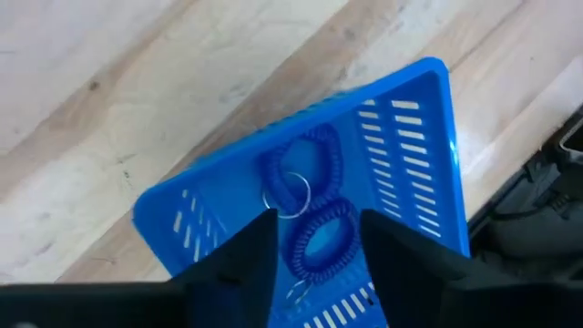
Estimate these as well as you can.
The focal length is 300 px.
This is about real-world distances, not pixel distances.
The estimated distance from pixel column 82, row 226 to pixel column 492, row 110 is 10in.
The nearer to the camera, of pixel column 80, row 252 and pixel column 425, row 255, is pixel column 425, row 255.
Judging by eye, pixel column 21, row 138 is 4in from the camera.
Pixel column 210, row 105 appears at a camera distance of 5in.
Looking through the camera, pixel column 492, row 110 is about 8in away.
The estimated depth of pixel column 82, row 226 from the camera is 5in.
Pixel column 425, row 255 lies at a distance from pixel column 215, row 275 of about 2in.
